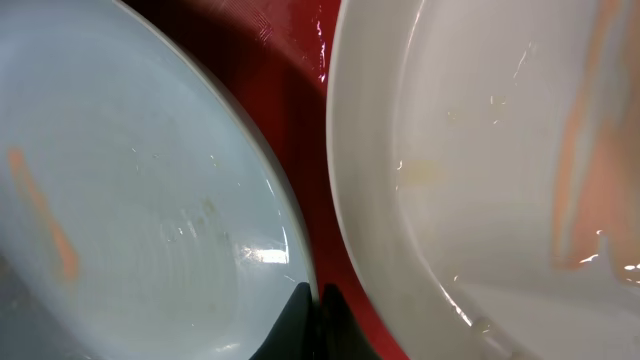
(1) How far does the turquoise plate at (131, 200) lie from the point of view of this shot? Reply in plain English.
Solution: Close to 0.117 m.
(2) Compute the depth of the surface at (459, 334) in camera coordinates. Reply in plain English.
Solution: Around 0.099 m.
(3) Is it the case that the white plate at (480, 150) is closer to the camera than the surface at (81, 52)? (yes/no)
Solution: Yes.
(4) Q: distance between the turquoise plate at (131, 200) and the surface at (515, 101)? Reply in plain English.
Solution: Roughly 0.124 m.
(5) Of the surface at (253, 128) and the surface at (515, 101), which one is farther from the camera? Reply in plain English.
Solution: It's the surface at (253, 128).
(6) If you measured from the camera, would the surface at (624, 76) or the surface at (407, 286) be closer? Reply in plain English.
Solution: Closer: the surface at (624, 76)
(7) depth from camera for the surface at (618, 212)
Reply in plain English.
Solution: The camera is 0.077 m from the surface at (618, 212).
